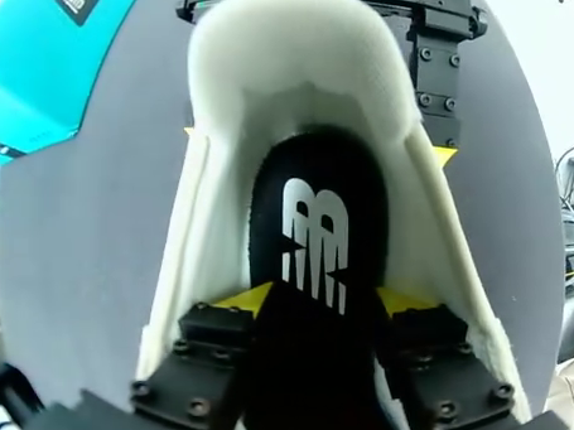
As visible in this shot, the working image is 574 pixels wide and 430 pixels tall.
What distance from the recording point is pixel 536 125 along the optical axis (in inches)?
5.09

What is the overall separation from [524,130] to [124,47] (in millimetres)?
370

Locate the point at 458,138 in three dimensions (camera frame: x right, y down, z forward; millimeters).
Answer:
(70, -31, 90)

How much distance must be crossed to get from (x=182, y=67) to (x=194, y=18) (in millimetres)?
92

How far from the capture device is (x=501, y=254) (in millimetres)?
126

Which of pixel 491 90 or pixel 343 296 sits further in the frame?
pixel 491 90

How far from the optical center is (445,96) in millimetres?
88

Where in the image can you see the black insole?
(317, 228)

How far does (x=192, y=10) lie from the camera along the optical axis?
0.095 m

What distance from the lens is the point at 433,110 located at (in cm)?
9.0

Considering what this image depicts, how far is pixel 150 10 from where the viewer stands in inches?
7.80

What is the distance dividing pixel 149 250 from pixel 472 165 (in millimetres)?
216

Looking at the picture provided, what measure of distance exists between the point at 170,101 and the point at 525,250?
27.3 centimetres

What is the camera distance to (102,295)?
0.535 feet

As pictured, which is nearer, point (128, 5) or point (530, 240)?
point (530, 240)

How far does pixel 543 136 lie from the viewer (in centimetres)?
12.8

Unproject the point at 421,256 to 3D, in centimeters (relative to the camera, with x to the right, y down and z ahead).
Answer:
(4.4, 1.4, 7.8)

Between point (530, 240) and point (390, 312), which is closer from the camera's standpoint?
point (390, 312)
